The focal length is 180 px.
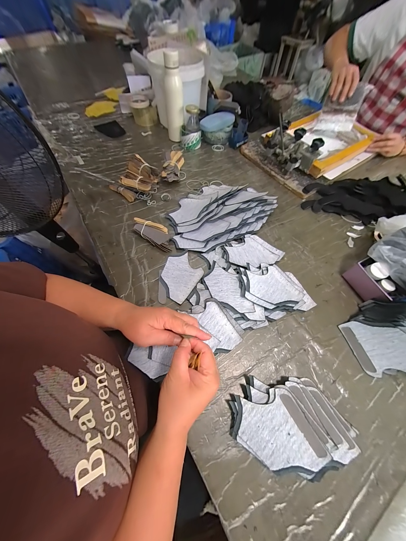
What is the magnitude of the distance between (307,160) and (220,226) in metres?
0.411

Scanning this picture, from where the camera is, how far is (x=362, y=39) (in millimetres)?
675

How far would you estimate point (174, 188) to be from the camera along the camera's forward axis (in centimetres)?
60.7

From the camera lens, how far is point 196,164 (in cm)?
67.9

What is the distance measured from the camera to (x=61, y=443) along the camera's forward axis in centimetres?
16.7

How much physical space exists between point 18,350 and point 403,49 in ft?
4.251

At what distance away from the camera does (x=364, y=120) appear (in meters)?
0.764

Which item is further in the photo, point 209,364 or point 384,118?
point 384,118

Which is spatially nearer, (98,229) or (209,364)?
(209,364)

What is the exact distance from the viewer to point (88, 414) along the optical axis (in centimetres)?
20.2

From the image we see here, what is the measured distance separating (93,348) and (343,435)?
414 mm

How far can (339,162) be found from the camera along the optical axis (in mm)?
637

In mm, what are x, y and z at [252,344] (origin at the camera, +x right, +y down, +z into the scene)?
(105, 158, 378)

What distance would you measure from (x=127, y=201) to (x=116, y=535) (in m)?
0.635

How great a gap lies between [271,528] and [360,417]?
0.223 m

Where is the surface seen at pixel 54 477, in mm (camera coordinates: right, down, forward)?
(-129, 180, 154)

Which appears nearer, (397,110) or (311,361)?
(311,361)

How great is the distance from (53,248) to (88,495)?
881mm

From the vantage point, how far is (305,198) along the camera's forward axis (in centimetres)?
60.1

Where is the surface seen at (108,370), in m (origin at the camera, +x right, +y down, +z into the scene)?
(-0.132, 0.140, 0.247)

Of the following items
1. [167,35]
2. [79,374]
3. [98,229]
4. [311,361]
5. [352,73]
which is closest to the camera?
[79,374]

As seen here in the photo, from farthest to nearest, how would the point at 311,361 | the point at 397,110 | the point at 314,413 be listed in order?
the point at 397,110 > the point at 311,361 > the point at 314,413

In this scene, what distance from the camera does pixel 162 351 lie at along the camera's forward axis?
34.9 cm
